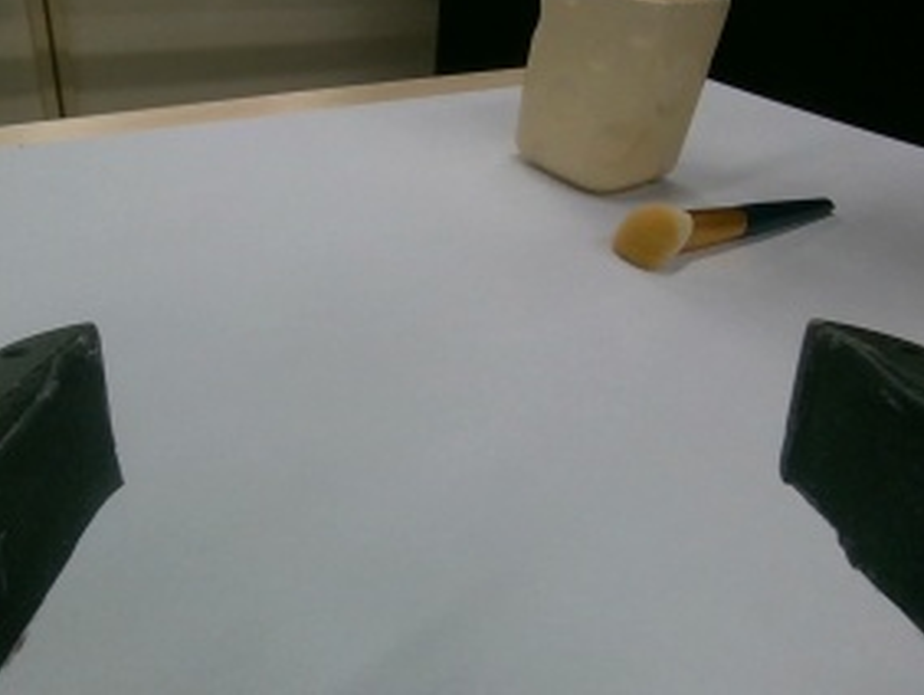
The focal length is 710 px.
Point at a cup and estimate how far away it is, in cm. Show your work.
Position in the image: (620, 70)
Edge pixels: (527, 62), (697, 101)
Apparent span = √((697 − 527)² + (101 − 62)²) = 174 px
Physical span ≈ 9.8 cm
Depth = focal length × physical span / apparent span = 710 × 9.8 / 174 = 40.0 cm
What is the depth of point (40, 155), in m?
0.392
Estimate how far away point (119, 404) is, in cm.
23.3
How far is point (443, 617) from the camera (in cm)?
18.0
